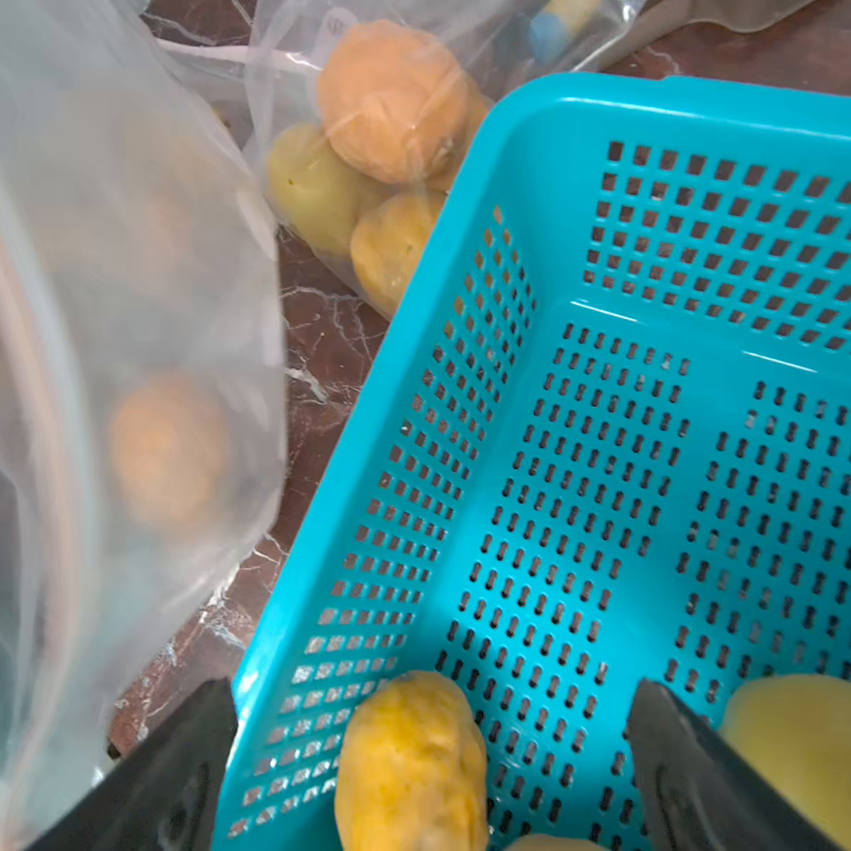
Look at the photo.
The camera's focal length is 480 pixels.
Operator: How far should the hand move laterally to line up with the yellow potato near <410, 766>, in cm?
Robot: Left: 0.7 cm.
Operator: what's the forward distance to the yellow potato near <410, 766> from the fingertips along the gripper's pointing direction
Give it in cm.
Robot: 4.9 cm.
Operator: How should the TCP move vertically in its camera image, up or down, to point straight at the yellow potato near <410, 766>?
Robot: Down.
